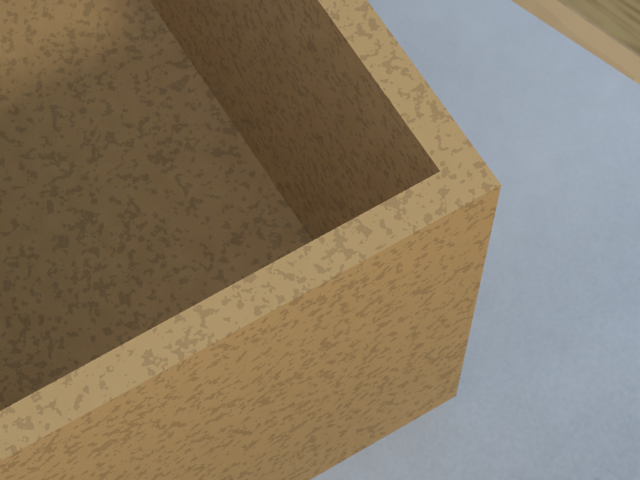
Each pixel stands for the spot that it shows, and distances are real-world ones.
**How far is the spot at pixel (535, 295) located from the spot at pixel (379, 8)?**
0.097 m

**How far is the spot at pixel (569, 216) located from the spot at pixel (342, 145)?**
0.099 m

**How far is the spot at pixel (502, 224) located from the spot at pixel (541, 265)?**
0.016 m

